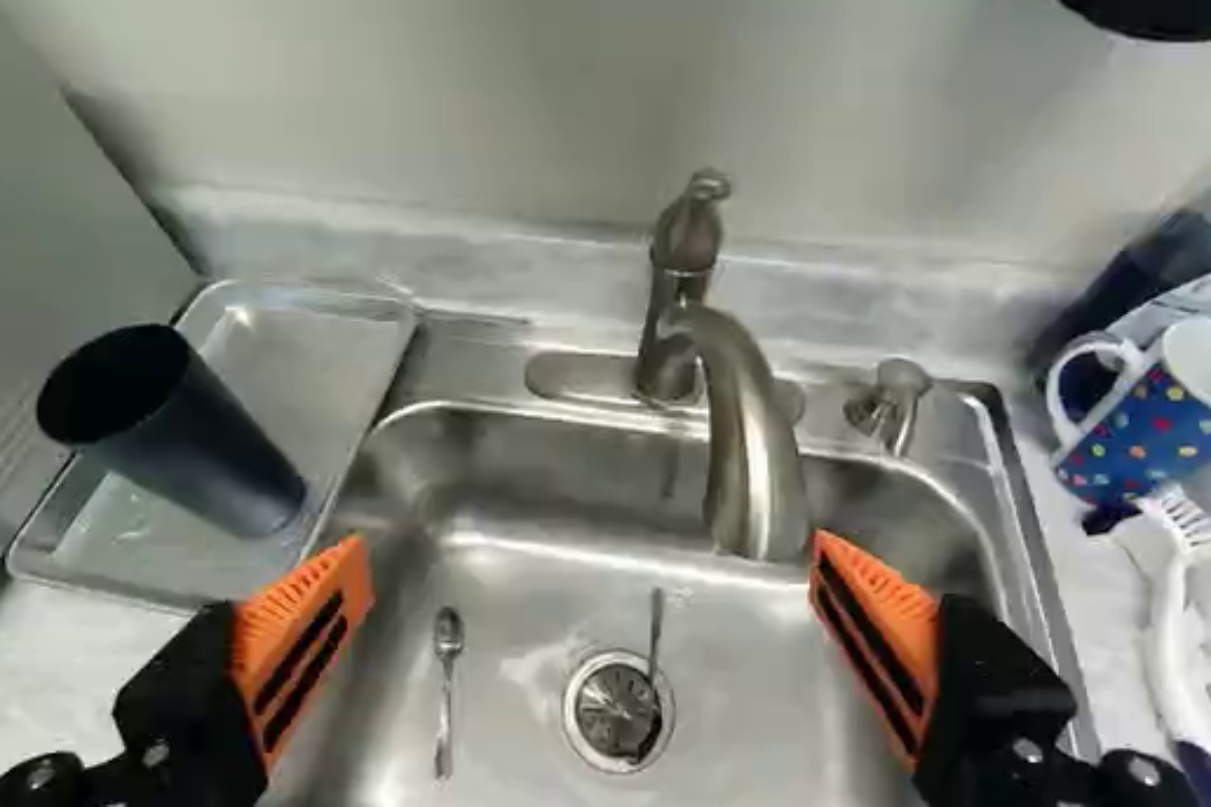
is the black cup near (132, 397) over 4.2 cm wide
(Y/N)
Y
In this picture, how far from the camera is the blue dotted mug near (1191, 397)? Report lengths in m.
0.348 m
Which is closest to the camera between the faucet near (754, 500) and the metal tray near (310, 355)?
the faucet
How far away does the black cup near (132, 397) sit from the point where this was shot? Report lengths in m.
0.375 m
